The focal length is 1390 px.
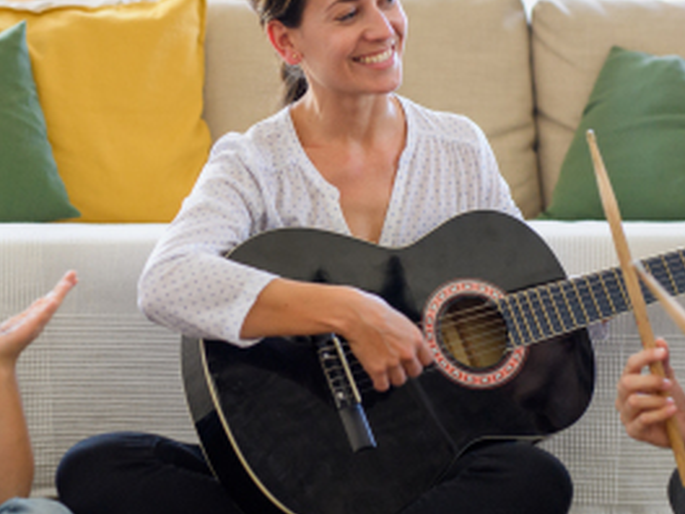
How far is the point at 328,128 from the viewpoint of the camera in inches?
71.5

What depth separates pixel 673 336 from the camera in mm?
1819

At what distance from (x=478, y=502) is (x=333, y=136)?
0.53 meters

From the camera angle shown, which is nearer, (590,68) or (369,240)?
(369,240)

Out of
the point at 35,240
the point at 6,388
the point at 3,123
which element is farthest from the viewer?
the point at 3,123

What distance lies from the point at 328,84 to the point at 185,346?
388 millimetres

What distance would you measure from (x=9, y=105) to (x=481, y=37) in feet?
2.78

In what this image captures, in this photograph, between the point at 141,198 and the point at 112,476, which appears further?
the point at 141,198

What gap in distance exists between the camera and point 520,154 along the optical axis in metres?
2.48

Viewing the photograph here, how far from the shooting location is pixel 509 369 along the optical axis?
1.63 metres

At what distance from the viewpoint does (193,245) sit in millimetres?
1624

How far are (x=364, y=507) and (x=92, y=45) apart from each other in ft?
3.93

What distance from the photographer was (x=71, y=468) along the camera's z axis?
5.41 feet

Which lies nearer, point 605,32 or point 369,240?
point 369,240

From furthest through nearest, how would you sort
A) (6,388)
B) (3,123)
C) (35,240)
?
(3,123)
(35,240)
(6,388)

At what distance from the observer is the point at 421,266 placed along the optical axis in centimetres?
166

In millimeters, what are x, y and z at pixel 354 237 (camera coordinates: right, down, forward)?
(14, -24, 1683)

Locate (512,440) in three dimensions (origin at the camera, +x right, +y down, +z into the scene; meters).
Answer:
(0.20, 0.21, 1.63)

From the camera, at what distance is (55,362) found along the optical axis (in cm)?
188

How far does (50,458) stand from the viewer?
6.14 ft

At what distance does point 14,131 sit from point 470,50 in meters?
0.82

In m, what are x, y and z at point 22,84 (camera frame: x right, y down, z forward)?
(-0.55, -0.29, 2.36)

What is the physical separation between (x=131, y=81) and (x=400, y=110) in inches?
28.3
